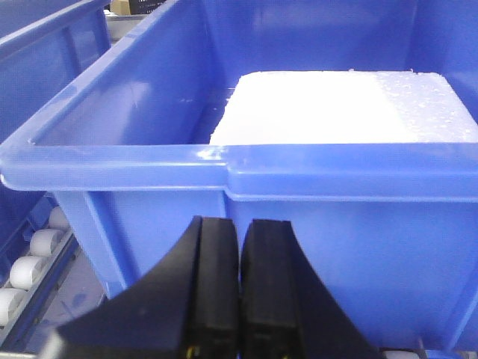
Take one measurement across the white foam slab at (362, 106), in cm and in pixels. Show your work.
True size ≈ 24.2 cm
Edge pixels: (224, 108), (463, 106)
Apparent size = sqrt((463 - 224)^2 + (108 - 106)^2) = 239 px
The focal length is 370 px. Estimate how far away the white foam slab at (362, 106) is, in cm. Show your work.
Distance from the camera = focal length * true size / apparent size = 370 * 24.2 / 239 = 37.5 cm
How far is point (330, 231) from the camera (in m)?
0.19
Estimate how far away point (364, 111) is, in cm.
37.6
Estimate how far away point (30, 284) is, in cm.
32.2
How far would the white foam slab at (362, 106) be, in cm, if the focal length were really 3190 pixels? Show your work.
Distance from the camera = focal length * true size / apparent size = 3190 * 24.2 / 239 = 323.0 cm
